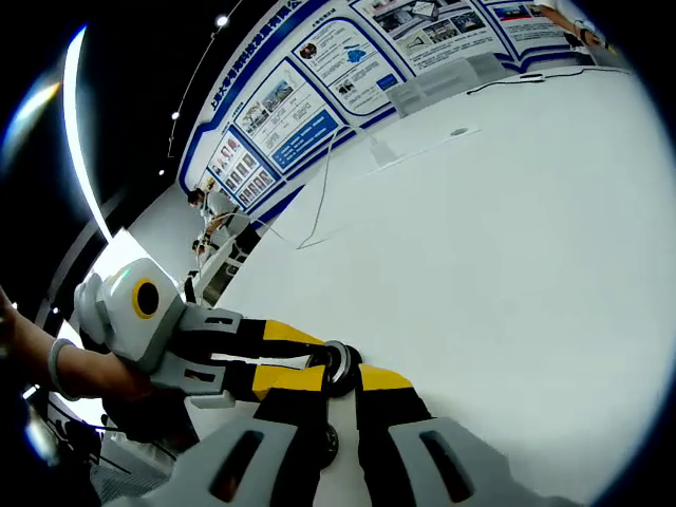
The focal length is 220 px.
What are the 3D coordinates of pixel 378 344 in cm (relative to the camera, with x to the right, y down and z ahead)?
(2.7, 6.2, 15.7)

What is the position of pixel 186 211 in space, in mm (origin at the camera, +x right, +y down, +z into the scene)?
(-3123, -996, 3623)

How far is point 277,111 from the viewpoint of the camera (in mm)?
2003

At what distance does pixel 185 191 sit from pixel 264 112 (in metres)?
2.812

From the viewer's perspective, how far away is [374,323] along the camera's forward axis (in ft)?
0.573

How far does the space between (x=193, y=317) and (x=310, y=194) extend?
63.2 centimetres

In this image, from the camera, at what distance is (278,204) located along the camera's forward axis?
311.5cm

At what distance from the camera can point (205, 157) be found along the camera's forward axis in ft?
9.201

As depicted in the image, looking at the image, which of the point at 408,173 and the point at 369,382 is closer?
the point at 369,382

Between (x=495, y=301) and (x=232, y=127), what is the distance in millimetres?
3188

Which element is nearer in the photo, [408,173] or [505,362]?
[505,362]

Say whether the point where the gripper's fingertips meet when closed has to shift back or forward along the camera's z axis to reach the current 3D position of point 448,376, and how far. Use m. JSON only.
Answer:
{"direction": "back", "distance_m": 0.019}

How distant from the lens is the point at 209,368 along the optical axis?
121 mm

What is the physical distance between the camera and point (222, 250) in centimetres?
187.0

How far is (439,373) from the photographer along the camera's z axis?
111mm

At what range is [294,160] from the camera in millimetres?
2478

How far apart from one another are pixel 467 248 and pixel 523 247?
1.93 inches

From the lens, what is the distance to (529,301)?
0.098 meters

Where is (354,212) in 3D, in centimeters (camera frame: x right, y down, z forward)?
(2.0, -8.1, 36.6)

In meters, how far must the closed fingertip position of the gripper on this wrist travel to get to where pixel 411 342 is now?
0.046

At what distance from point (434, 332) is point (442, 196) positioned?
0.169m

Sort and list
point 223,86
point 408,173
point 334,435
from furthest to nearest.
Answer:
point 223,86, point 408,173, point 334,435

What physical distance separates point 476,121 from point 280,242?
533 mm

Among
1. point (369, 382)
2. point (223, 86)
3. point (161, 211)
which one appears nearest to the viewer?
point (369, 382)

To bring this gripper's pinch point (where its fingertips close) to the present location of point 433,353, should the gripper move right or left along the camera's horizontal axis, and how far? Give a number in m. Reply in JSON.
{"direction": "right", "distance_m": 0.053}

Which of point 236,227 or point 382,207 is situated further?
point 236,227

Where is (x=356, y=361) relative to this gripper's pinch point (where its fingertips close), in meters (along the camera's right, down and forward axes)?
(0.006, 0.009, 0.022)
